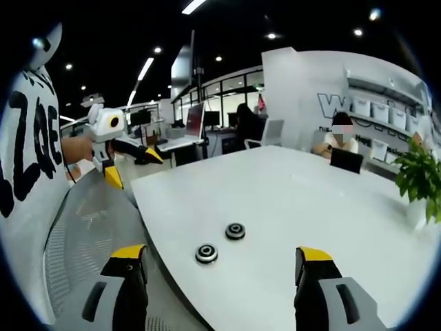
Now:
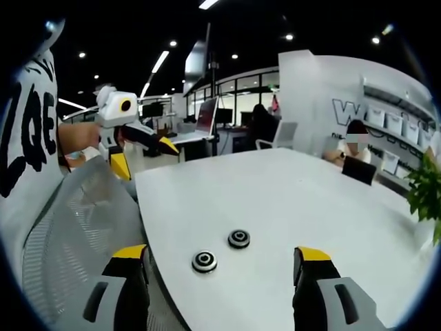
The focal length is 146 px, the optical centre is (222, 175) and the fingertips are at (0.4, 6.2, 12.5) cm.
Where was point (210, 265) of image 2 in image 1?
[212, 256]
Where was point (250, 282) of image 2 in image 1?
[249, 268]
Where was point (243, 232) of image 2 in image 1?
[239, 225]
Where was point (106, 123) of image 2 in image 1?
[98, 139]
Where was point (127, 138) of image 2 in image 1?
[117, 150]
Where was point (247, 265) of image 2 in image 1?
[245, 254]
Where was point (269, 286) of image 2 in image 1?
[268, 271]
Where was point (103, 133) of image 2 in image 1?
[95, 147]
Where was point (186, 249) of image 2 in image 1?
[188, 243]
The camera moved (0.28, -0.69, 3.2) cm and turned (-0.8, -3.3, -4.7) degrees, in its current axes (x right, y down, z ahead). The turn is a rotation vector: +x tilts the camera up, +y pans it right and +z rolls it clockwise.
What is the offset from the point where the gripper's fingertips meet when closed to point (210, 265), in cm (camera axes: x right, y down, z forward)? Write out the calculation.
Same point in image 1: (212, 256)
Lens distortion: too large to triangulate
Depth ≈ 20.2 cm
Right of the camera ≈ -1.9 cm
Down from the camera ≈ 14.5 cm
From the fingertips = (right, down, depth) − fingertips = (-1.9, 14.5, 20.2) − (0.4, 6.2, 12.5) = (-2.3, 8.3, 7.7) cm
Between the fingers? no
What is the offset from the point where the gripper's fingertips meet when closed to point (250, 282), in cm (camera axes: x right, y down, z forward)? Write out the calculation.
Same point in image 1: (249, 268)
Lens distortion: too large to triangulate
Depth ≈ 18.8 cm
Right of the camera ≈ 4.6 cm
Down from the camera ≈ 17.4 cm
From the fingertips = (right, down, depth) − fingertips = (4.6, 17.4, 18.8) − (0.4, 6.2, 12.5) = (4.2, 11.2, 6.3) cm
Between the fingers? no
